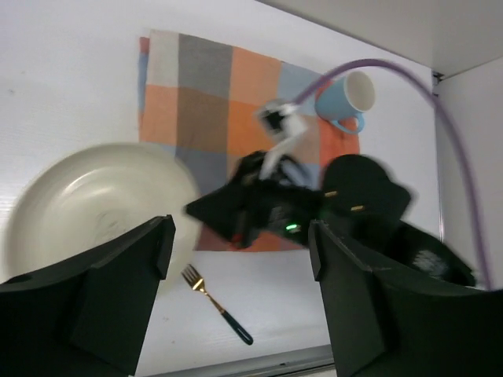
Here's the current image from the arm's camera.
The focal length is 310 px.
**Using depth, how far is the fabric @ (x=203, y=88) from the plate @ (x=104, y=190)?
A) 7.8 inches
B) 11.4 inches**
B

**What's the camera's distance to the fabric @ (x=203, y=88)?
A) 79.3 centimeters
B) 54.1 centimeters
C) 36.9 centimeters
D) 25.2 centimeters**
B

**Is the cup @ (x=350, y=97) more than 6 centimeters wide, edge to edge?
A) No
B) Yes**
B

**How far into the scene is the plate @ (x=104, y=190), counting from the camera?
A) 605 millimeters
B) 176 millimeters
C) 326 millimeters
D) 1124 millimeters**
C

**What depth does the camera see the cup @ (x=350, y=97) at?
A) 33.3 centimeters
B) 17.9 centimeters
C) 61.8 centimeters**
C

